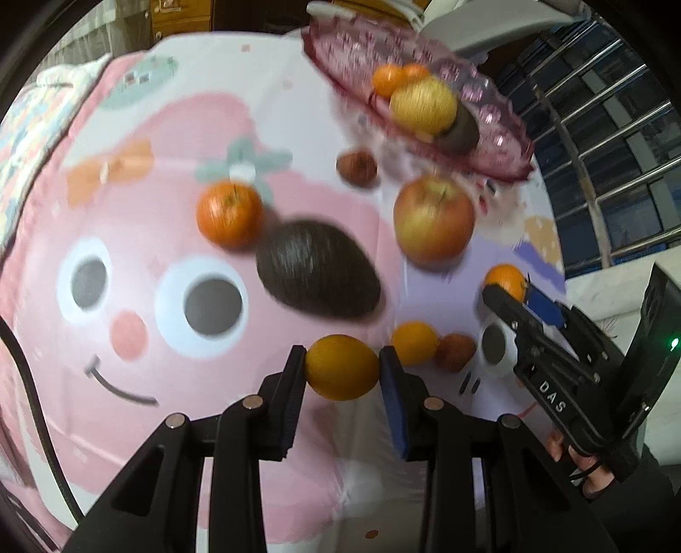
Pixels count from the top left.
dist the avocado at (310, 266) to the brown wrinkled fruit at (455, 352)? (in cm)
12.3cm or so.
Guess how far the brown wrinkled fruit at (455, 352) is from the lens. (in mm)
That's 175mm.
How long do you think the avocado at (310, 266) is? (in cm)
Somewhere around 7.1cm.
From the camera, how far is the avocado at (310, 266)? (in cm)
Roughly 13.0cm.
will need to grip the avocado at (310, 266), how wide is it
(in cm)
It's about 5.0cm across.
